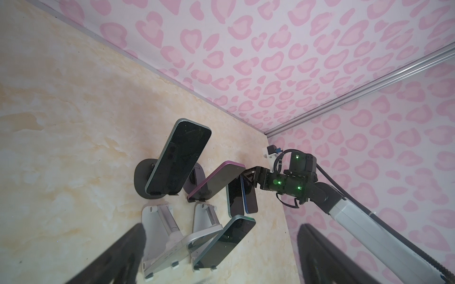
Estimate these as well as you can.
In the camera frame (x right, y up, z forward), what are the coordinates of the tall phone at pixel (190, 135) if the origin is placed at the point where the gripper's fingertips meet? Use metres.

(-0.051, 0.061, 0.171)

